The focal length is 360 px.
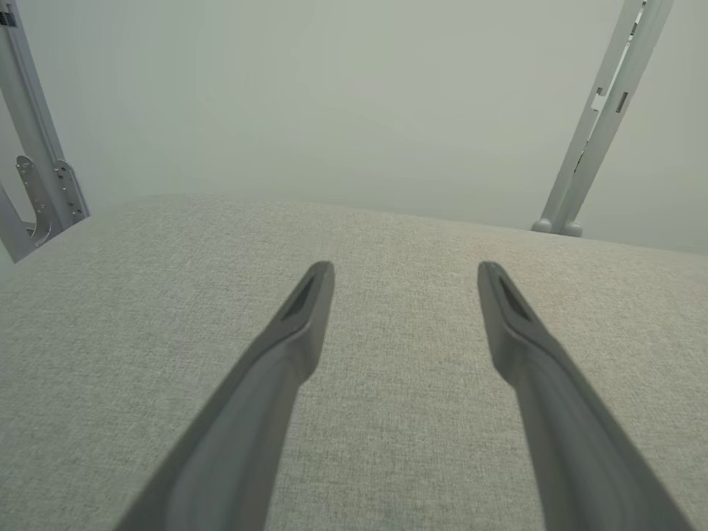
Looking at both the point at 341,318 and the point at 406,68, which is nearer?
the point at 341,318

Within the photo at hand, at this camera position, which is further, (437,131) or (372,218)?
(437,131)

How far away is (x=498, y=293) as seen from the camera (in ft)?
0.290

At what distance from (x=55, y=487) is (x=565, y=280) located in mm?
373

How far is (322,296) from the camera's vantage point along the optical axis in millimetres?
93

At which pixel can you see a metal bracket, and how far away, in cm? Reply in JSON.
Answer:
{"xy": [32, 192], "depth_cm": 76.0}

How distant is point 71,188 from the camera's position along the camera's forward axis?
77.4cm

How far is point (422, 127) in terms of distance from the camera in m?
0.637

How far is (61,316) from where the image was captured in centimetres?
26.2

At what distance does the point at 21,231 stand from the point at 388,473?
0.824 metres

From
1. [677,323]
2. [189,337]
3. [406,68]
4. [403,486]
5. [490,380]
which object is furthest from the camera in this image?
[406,68]

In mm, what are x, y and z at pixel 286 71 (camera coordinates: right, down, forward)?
(-113, -330, 609)

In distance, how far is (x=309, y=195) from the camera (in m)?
0.739

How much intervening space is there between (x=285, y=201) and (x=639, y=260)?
1.353ft

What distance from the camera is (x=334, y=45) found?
578mm

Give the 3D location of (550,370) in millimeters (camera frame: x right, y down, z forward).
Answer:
(39, 21, 68)

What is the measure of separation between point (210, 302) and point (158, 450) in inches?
4.17

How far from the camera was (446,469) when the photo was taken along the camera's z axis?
18.1cm
